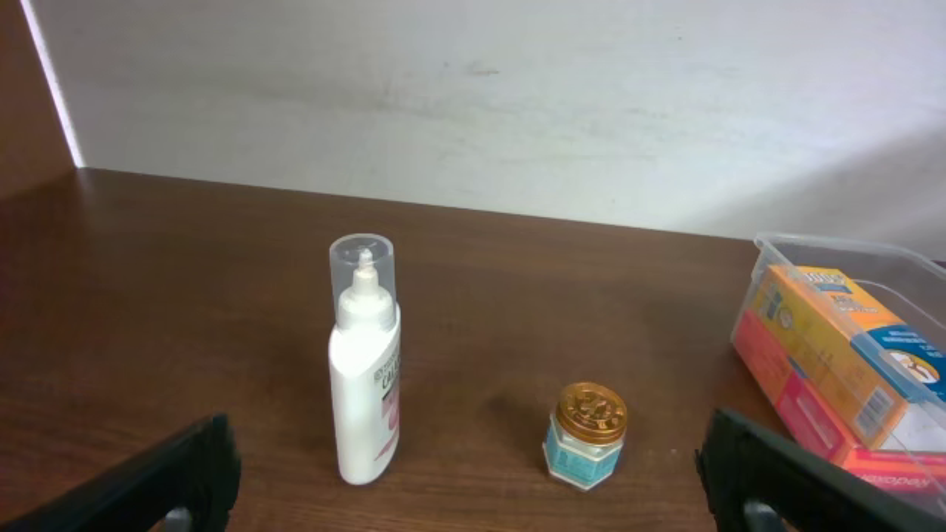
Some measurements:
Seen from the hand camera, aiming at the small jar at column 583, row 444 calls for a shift down.
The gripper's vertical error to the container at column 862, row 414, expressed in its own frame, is 13.1 centimetres down.
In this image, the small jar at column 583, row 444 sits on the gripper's right.
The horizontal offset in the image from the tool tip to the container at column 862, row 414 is 23.2 centimetres to the right.
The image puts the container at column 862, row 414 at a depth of 28.3 centimetres.
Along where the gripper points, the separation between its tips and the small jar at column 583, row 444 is 12.5 centimetres.
